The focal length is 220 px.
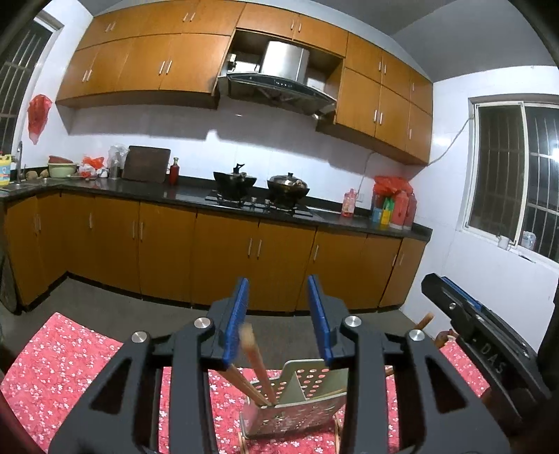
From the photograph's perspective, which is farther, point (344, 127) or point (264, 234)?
point (344, 127)

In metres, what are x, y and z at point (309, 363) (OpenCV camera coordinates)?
(0.040, 0.178, 0.239)

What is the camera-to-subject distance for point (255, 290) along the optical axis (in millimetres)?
1425

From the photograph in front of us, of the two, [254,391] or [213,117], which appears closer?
[254,391]

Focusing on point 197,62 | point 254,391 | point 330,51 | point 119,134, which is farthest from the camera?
point 119,134

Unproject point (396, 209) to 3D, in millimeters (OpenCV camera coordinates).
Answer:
(1085, -161, 1788)

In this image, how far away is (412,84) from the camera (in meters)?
1.480

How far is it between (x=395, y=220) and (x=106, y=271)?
243.7 cm

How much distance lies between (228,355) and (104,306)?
62.42 inches

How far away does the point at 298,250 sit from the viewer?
4.635 feet

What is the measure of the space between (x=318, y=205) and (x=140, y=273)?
5.192 ft

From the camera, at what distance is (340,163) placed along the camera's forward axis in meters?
1.929

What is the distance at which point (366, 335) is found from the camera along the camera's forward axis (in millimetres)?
69

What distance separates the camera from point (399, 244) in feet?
5.250

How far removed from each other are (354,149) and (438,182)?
906 mm

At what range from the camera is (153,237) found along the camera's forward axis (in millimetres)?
1183

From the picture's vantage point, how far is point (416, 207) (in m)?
1.846

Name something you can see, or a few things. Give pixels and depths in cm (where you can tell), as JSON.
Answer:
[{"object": "perforated metal utensil holder", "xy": [297, 402]}, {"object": "red flowered tablecloth", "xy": [70, 353]}, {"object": "wooden chopstick", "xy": [252, 353]}, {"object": "dark counter", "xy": [175, 196], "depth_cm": 124.9}]
